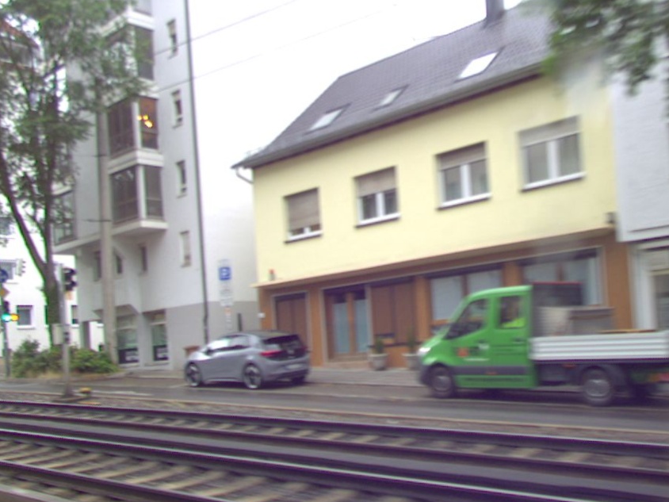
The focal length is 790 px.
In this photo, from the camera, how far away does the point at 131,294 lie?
1328 inches

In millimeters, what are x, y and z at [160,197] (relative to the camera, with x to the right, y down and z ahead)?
(-6924, -2017, 32810)

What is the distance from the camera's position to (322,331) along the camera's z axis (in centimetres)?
2600

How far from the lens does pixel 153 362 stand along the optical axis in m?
33.9

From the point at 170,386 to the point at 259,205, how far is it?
6920 millimetres

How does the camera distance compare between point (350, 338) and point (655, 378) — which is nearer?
point (655, 378)

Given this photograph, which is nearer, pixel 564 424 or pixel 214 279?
pixel 564 424

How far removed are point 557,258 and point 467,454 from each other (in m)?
12.4

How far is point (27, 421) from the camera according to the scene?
1526cm

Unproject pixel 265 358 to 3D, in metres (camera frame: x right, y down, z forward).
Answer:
(-1.81, 2.79, 21.11)

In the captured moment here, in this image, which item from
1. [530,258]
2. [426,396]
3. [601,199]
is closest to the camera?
[426,396]

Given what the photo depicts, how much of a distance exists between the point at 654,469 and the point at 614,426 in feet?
11.2

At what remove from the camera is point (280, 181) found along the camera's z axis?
91.1 ft

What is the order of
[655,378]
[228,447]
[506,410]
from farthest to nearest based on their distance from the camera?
[506,410] > [655,378] > [228,447]

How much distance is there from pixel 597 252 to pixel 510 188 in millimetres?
3085

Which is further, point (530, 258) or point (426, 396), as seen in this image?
point (530, 258)

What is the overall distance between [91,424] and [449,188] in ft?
43.3

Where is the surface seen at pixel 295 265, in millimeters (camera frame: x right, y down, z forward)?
(-1299, 485, 27096)

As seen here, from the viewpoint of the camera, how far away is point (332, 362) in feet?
85.0

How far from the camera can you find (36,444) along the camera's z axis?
11.7 meters

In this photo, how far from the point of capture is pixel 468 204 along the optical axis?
22.0m

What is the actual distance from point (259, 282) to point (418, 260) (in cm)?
1142

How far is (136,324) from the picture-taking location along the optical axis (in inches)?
1339
